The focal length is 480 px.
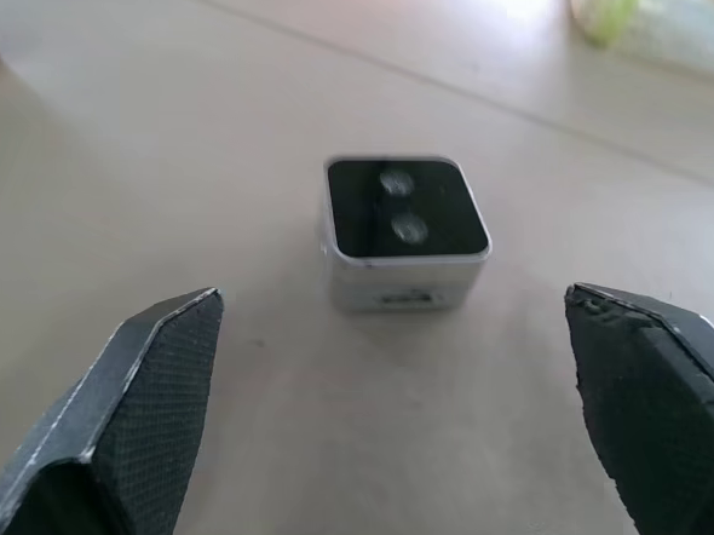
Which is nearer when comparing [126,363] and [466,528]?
[126,363]

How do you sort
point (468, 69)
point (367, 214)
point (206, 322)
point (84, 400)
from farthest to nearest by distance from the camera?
point (468, 69)
point (367, 214)
point (206, 322)
point (84, 400)

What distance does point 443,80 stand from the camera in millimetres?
252

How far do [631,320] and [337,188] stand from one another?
0.285 ft

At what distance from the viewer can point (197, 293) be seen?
3.63 inches

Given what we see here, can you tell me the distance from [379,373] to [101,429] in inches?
3.27

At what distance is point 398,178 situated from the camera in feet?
0.483

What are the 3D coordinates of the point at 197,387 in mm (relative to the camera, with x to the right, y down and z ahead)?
(-29, 22, 86)

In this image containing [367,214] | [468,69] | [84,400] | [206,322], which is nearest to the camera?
[84,400]

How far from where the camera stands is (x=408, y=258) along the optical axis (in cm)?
12.7

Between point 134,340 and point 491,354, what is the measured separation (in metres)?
0.099

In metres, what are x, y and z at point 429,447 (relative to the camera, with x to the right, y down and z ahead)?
(0.018, 0.044, 0.119)

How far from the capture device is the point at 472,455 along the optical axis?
0.117 m

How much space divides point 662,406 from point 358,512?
2.63 inches

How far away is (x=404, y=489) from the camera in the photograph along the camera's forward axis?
0.111 m

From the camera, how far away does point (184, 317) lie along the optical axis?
0.080 m

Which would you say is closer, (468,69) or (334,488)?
(334,488)

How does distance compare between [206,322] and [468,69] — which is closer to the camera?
[206,322]

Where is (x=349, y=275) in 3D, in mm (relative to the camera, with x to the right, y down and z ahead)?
(-2, 2, 127)

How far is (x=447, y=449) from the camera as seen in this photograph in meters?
0.118

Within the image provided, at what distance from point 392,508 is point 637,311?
0.221 feet

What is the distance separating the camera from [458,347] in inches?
5.42
